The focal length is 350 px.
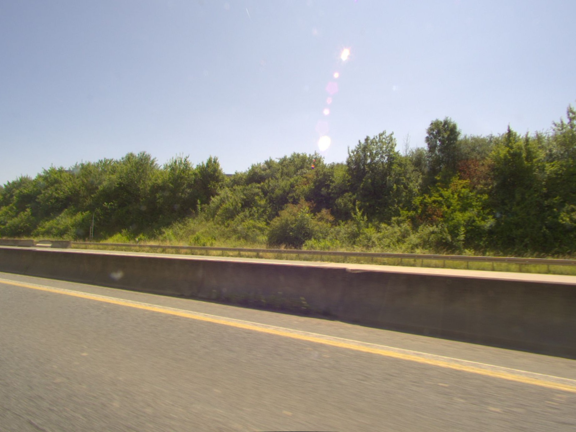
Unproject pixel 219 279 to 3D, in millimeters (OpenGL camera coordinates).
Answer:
(-1459, -1298, -7496)

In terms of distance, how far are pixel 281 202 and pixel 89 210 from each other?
35479mm

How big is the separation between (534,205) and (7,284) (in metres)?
28.6

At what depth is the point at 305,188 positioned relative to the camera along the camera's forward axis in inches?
1451

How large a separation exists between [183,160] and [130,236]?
11904 millimetres

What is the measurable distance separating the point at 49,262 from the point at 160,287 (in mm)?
5568

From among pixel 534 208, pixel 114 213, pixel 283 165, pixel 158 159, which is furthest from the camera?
pixel 158 159

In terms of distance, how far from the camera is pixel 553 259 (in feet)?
69.8

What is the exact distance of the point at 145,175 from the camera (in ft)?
172

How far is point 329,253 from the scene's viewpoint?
25958 mm

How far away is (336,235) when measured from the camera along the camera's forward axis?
30555 mm

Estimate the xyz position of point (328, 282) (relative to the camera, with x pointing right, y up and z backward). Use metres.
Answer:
(0.71, -1.11, -6.15)

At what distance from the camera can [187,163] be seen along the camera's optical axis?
48.8 metres

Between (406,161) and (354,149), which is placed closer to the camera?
(406,161)

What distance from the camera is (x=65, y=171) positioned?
72.0 meters

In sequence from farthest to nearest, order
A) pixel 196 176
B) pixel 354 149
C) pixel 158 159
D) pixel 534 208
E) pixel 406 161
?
1. pixel 158 159
2. pixel 196 176
3. pixel 354 149
4. pixel 406 161
5. pixel 534 208

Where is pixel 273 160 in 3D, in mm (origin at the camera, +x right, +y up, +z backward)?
(-1971, 7102, -46739)

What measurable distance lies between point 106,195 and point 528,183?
54751 mm

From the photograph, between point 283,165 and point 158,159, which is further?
point 158,159

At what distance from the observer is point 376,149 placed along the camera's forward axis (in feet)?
112

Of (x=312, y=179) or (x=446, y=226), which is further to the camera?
(x=312, y=179)

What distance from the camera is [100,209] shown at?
168 feet

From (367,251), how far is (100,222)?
46327 mm
